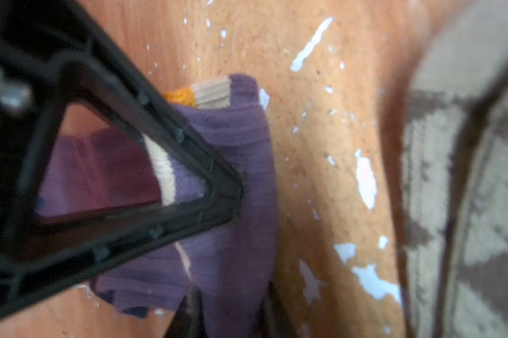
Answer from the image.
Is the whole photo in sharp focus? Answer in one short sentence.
No, the photo looks soft and somewhat blurry.
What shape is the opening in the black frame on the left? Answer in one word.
Triangle
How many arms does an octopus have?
Eight arms
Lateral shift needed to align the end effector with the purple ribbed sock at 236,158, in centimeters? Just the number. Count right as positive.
+0.4
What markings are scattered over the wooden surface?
Irregular pale patches and specks
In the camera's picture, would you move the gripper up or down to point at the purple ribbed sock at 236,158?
up
